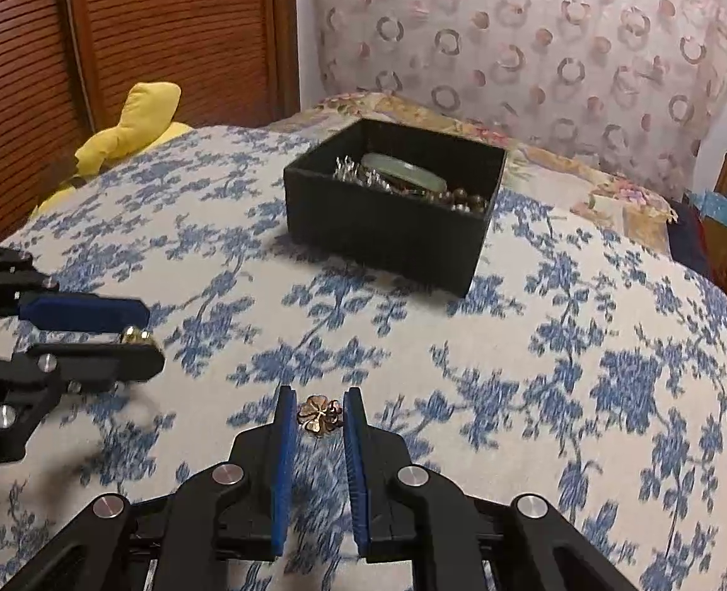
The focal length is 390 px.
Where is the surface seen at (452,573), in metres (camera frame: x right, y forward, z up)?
(0.017, 0.053, -0.047)

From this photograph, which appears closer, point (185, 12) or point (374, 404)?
point (374, 404)

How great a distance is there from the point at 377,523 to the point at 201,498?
0.036 metres

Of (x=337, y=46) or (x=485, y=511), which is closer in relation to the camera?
(x=485, y=511)

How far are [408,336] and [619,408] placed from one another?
132 millimetres

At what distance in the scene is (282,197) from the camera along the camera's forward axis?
0.316 meters

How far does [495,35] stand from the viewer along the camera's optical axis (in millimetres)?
1539

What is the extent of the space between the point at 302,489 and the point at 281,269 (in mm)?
144

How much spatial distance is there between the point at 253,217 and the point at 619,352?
11.08 inches

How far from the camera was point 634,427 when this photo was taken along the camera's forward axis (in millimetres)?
168

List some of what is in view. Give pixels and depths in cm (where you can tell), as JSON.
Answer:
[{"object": "gold flower charm", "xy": [318, 414]}, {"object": "black box", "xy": [393, 207], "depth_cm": 21.5}]

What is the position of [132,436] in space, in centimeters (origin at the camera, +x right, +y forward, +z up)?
(-10.9, 15.3, -6.8)

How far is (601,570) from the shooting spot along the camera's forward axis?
0.157 feet

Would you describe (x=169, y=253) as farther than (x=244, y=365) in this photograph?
Yes

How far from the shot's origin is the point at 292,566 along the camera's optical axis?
0.396 feet

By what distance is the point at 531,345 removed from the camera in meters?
0.210

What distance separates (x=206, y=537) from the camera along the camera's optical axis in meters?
0.056

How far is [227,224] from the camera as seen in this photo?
0.936 ft
